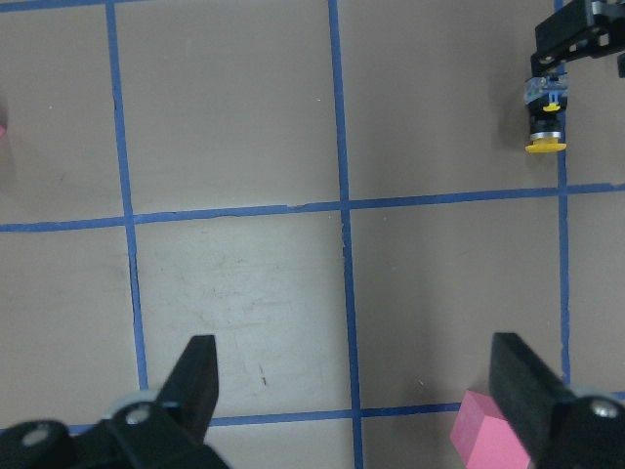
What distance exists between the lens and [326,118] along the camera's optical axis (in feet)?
1.629

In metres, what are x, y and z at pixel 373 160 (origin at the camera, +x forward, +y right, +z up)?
(0.499, 0.058, 0.079)

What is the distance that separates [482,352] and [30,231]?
52.1 centimetres

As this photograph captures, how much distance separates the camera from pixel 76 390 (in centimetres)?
51.7

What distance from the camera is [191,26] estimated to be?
19.28 inches

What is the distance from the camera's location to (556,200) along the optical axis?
502mm

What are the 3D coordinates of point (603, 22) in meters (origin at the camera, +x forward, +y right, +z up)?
(0.329, 0.205, 0.152)

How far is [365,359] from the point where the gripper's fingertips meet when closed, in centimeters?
37.1

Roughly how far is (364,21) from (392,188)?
18.1 centimetres

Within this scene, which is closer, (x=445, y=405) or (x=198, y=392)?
(x=198, y=392)

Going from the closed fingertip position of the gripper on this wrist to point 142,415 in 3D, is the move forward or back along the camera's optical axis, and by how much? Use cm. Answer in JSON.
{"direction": "back", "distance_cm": 6.1}

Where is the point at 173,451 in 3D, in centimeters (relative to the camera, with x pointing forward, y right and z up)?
(8.1, -2.6, -3.9)

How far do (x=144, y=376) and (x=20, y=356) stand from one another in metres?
0.141

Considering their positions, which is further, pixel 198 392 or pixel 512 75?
pixel 512 75

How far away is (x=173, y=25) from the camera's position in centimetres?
49.0

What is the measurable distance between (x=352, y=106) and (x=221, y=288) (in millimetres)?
246

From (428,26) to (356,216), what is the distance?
0.217 m

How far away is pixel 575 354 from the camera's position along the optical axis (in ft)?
1.681

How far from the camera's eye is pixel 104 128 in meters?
0.497

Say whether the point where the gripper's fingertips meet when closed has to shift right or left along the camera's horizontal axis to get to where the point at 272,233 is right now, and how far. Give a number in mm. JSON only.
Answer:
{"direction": "left", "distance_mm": 64}

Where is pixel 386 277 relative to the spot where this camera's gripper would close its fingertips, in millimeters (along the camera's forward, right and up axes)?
(348, 62, -10)

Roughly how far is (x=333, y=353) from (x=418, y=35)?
35.9 centimetres

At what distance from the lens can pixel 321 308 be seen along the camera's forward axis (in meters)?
0.510

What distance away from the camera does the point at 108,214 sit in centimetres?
50.3
